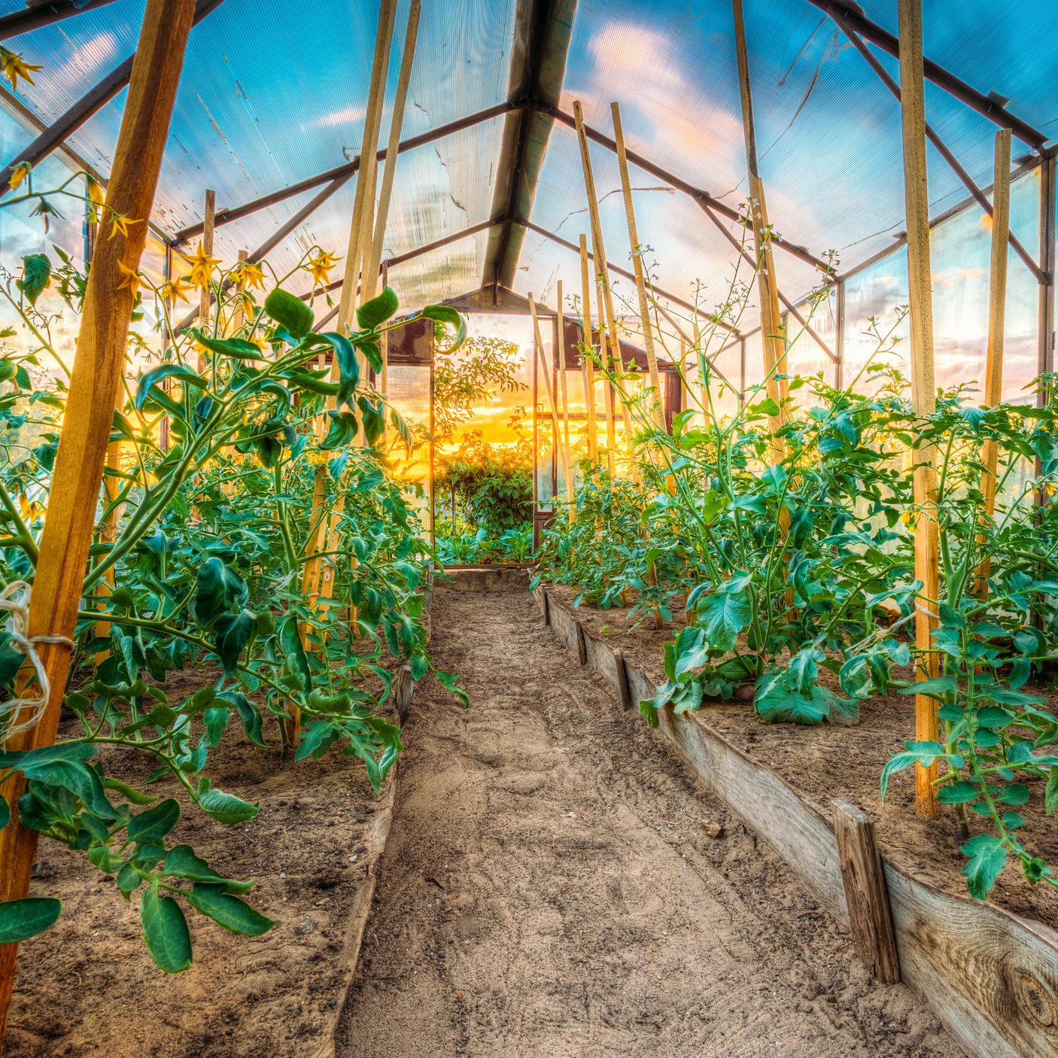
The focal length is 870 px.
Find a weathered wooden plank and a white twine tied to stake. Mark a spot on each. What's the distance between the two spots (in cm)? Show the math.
Weathered wooden plank: at (865, 890), depth ~ 120.0 cm
White twine tied to stake: at (26, 646), depth ~ 76.4 cm
Difference across the image ~ 96.9 cm
Depth difference = 120.0 - 76.4 = 43.6 cm
Straight-line distance = sqrt(difference across the image**2 + depth difference**2) = sqrt(96.9**2 + 43.6**2) = 106.3 cm
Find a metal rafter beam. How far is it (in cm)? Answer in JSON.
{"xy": [344, 170], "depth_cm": 367.2}
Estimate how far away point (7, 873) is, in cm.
79.6
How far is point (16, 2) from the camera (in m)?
2.154
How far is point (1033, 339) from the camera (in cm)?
268.1
